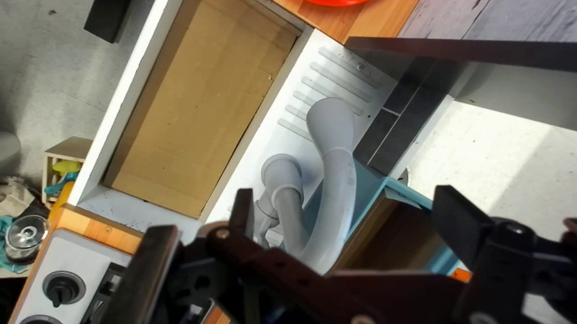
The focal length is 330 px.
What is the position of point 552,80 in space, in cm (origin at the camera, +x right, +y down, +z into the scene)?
(11.3, -3.5, 14.1)

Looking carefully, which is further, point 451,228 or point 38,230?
point 38,230

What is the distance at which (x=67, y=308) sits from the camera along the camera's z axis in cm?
41.4

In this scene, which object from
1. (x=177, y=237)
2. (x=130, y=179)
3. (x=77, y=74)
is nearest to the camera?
(x=177, y=237)

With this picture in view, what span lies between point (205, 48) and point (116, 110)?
0.13 m

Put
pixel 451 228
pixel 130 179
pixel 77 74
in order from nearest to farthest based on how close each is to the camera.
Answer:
pixel 451 228 → pixel 130 179 → pixel 77 74

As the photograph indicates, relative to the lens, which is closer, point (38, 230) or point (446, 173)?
point (38, 230)

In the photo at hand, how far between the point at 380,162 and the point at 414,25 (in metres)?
0.14

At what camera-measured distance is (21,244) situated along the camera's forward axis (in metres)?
0.83

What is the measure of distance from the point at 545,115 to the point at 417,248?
0.452 feet

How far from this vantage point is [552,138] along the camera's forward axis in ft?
3.29

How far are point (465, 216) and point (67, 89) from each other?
3.209 ft

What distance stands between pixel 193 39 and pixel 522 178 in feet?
3.52

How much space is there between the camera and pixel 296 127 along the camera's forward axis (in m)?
0.38

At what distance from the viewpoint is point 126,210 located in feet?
1.45

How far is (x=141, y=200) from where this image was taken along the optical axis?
479mm

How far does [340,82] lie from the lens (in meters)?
0.37

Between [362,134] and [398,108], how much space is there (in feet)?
0.18

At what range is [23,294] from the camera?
418mm

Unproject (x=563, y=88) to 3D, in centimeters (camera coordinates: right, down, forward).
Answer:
(11.8, -3.2, 14.2)

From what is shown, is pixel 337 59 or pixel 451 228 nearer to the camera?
pixel 451 228

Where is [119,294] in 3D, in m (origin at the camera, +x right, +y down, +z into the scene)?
(-0.044, 0.034, 0.086)

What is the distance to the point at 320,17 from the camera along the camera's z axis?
1.132 feet
